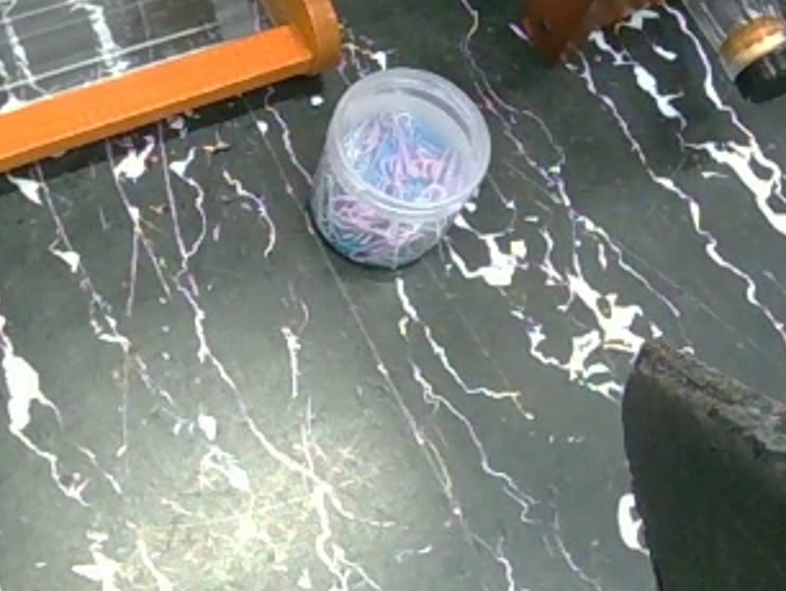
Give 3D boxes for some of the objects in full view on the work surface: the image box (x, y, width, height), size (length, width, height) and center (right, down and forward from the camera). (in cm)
clear plastic cup: [311, 69, 180, 198], [6.0, 5.6, 5.6], [-0.1, -4.3, 42.4] cm

